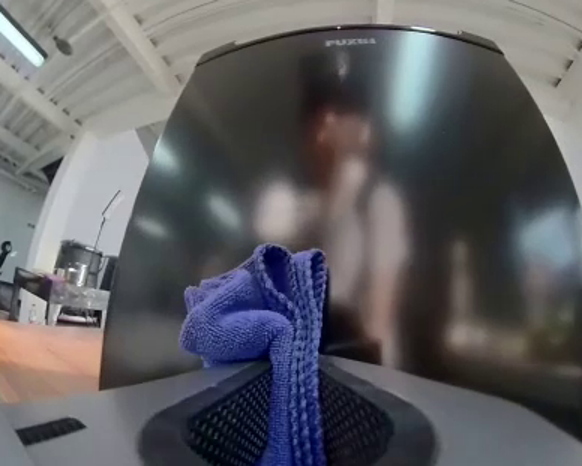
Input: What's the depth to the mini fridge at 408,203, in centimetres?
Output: 12.8 cm
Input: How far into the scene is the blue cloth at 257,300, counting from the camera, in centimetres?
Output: 10.1 cm
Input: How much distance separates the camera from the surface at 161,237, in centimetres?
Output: 16.1 cm
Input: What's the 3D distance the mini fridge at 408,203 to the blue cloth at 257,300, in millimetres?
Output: 104 mm
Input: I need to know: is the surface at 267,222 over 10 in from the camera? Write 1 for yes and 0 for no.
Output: 0
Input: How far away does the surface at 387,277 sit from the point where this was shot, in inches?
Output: 4.6 in
